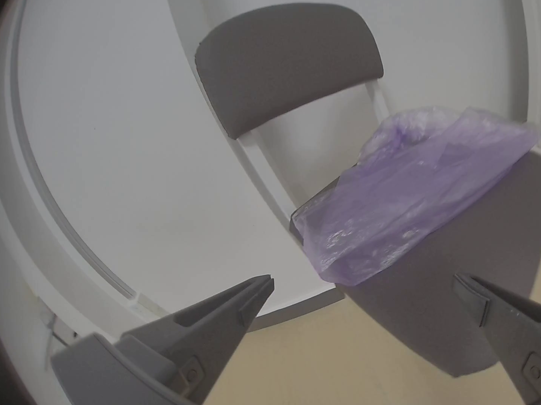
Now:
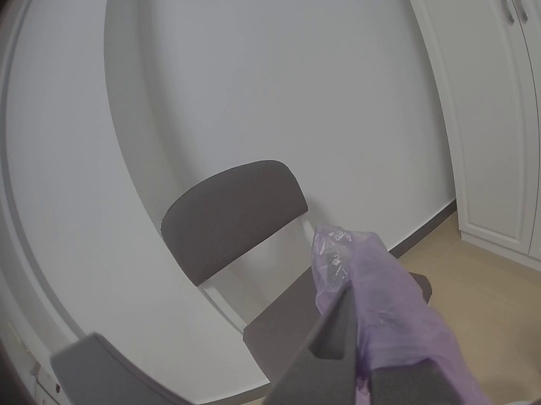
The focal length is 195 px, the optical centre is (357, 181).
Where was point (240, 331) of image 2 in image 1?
[285, 216]
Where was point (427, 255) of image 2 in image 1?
hidden
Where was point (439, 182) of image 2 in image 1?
[504, 101]
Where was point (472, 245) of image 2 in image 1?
hidden
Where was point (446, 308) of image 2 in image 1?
hidden
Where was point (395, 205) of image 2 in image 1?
[460, 112]
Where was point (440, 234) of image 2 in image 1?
hidden
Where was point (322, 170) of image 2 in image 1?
[389, 49]
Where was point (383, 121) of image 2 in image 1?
[457, 13]
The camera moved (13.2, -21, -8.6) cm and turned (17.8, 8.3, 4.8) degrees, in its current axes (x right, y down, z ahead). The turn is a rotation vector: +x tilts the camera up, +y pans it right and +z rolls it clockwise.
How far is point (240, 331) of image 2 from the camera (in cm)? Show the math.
In image 1: (285, 216)
Lens distortion: too large to triangulate
Depth ≈ 40.9 cm
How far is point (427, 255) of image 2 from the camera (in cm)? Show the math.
In image 1: hidden, so can't triangulate
Depth ≈ 103.3 cm
